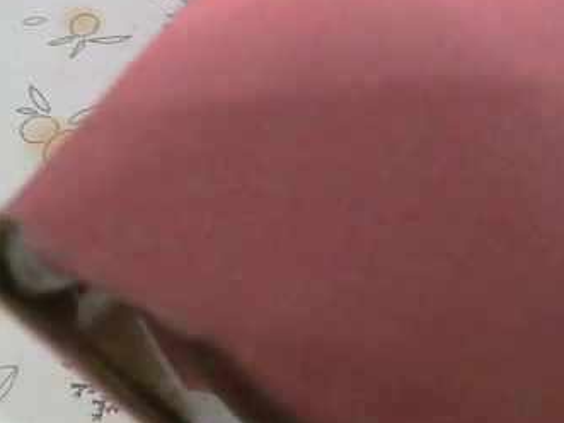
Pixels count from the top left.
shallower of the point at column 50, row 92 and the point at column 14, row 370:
point at column 14, row 370
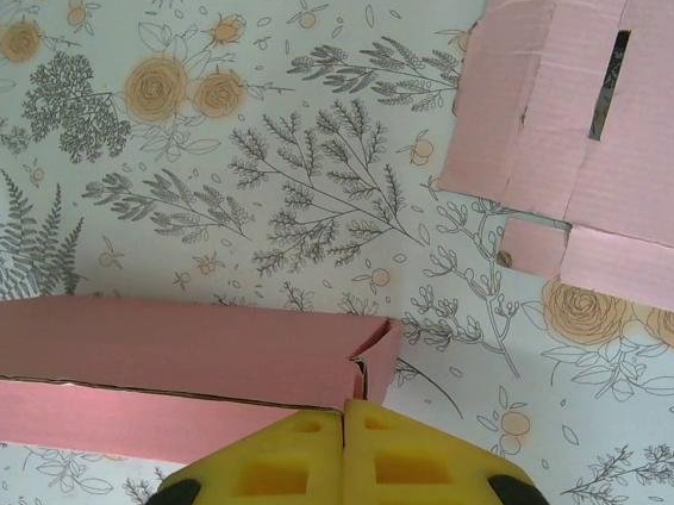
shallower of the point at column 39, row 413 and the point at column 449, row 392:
point at column 39, row 413
